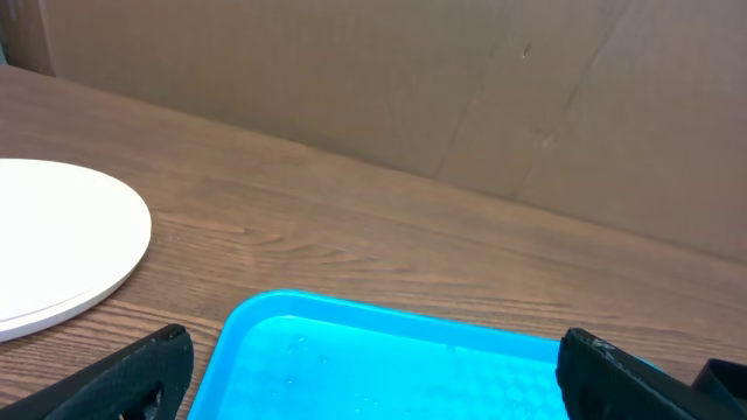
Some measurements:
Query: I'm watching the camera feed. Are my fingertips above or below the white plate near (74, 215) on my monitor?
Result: below
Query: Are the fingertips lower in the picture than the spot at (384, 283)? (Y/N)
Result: Y
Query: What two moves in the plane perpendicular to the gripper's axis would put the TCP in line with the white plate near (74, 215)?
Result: 0.255 m to the left, 0.071 m down
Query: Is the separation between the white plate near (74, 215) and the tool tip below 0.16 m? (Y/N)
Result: N
